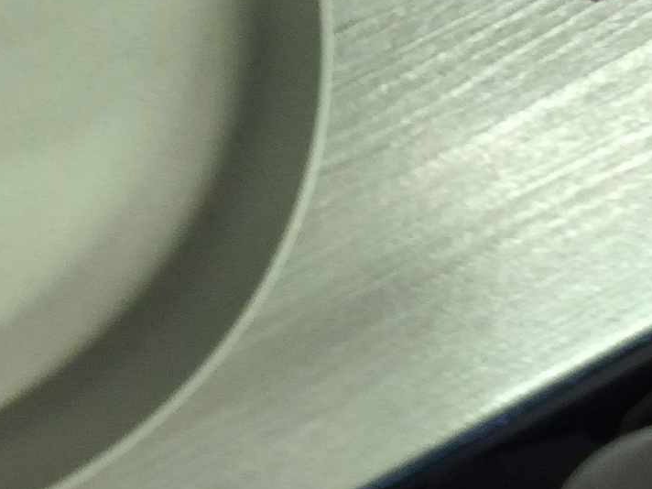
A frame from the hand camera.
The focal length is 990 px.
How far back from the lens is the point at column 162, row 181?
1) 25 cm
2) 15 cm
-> 1) 25 cm
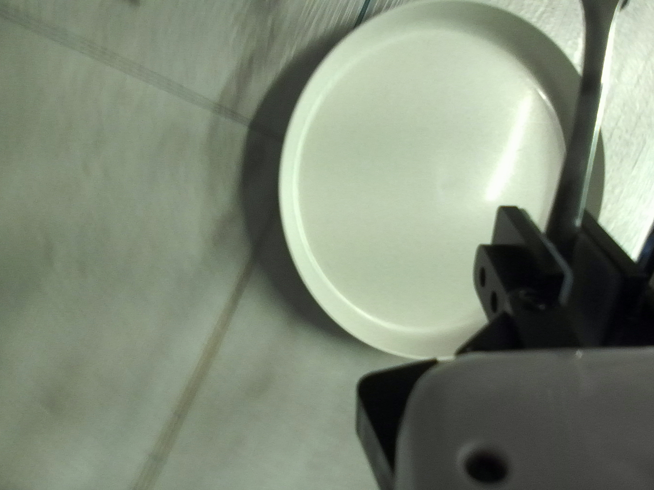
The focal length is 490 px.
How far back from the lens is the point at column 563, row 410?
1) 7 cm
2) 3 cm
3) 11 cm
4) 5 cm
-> 1) 7 cm
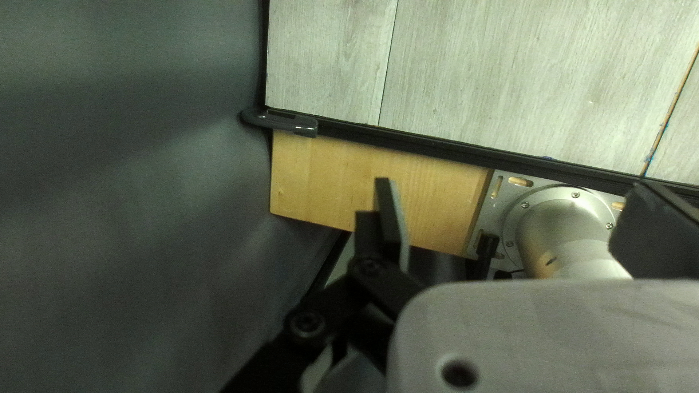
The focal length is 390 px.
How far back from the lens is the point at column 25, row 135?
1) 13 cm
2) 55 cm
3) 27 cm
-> 3) 27 cm
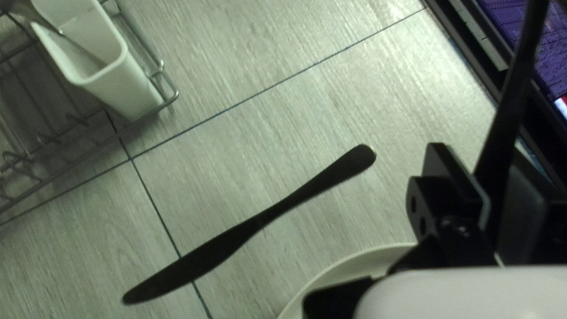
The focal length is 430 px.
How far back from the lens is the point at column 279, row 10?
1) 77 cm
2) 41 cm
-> 2) 41 cm
